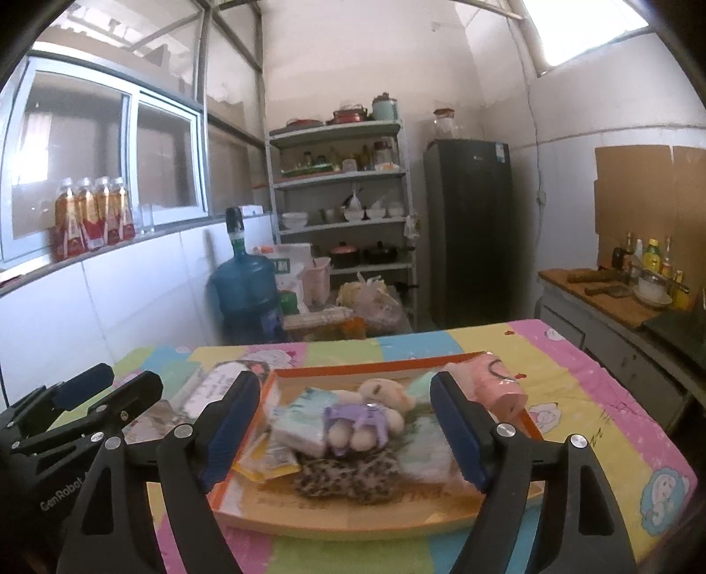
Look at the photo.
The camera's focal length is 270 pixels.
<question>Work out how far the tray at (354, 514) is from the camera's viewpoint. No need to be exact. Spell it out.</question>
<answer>Eighteen centimetres</answer>
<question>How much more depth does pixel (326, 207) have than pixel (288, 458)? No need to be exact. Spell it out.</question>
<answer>One hundred ninety-four centimetres</answer>
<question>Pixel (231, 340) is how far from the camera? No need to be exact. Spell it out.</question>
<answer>One hundred eight centimetres</answer>
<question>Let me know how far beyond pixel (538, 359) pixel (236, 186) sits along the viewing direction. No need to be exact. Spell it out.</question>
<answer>One hundred twenty-three centimetres</answer>
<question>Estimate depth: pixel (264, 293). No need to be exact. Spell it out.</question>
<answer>One hundred four centimetres</answer>
